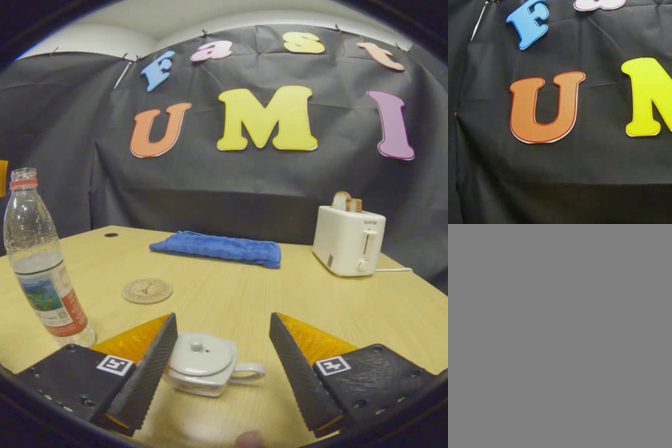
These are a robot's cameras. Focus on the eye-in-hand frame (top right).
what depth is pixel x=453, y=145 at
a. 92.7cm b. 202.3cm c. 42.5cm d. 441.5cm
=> a
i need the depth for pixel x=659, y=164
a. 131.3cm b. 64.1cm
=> b
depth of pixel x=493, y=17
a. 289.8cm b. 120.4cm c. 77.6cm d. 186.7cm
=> b
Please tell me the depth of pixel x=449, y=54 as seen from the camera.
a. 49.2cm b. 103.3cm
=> b
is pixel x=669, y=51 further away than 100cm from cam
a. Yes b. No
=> b
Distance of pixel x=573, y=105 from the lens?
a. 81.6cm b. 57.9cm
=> a
